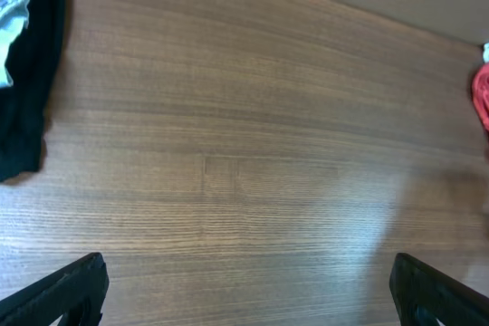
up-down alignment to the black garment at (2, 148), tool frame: 2 centimetres down.
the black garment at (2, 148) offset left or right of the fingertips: 20 centimetres left.
